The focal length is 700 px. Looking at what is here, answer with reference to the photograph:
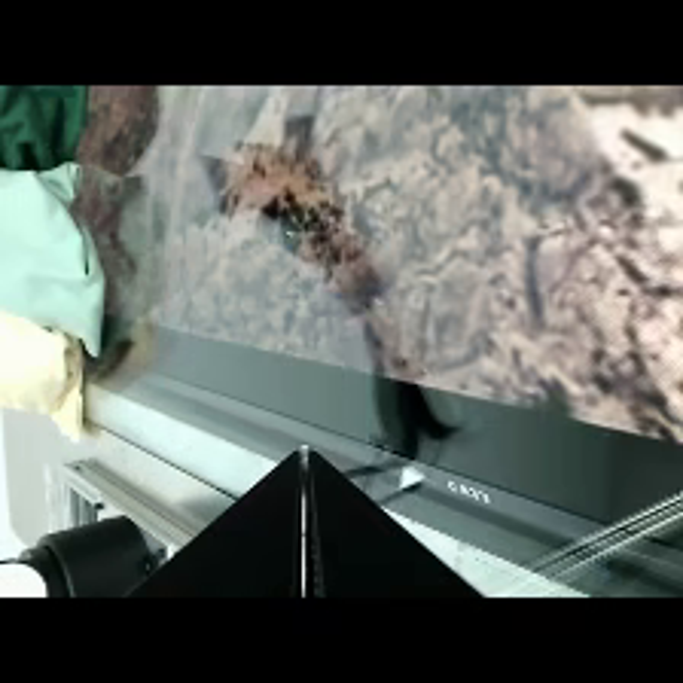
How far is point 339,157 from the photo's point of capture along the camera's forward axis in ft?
1.362

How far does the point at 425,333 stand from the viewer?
0.379 m

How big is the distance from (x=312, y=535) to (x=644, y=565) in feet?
0.715

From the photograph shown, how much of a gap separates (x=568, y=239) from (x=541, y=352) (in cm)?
5.2

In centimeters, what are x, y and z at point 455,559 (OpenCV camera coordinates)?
(8.7, 9.9, 38.2)

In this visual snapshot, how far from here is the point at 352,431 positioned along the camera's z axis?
43.8cm

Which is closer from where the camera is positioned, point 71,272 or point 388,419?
point 388,419

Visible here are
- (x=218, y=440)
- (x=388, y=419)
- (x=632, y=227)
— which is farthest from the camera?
(x=218, y=440)

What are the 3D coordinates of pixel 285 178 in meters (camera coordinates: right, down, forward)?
(-0.008, -0.132, 0.459)

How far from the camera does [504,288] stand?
0.335m

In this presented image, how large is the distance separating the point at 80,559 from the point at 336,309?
1.108 feet

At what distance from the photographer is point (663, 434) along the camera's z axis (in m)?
0.283

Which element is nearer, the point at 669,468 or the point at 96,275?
the point at 669,468

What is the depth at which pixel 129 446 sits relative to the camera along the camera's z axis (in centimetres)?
70.8

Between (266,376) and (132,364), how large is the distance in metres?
0.227

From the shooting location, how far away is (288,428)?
493 millimetres

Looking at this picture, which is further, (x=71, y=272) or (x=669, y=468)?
(x=71, y=272)

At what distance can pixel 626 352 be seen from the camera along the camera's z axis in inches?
11.45

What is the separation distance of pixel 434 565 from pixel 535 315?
23.8 cm

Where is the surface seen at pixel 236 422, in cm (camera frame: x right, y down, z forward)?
(-4.7, 3.4, 54.7)

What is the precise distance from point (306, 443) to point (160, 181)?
10.70 inches

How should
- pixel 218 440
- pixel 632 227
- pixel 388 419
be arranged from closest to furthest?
pixel 632 227
pixel 388 419
pixel 218 440

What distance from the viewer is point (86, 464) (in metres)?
0.768
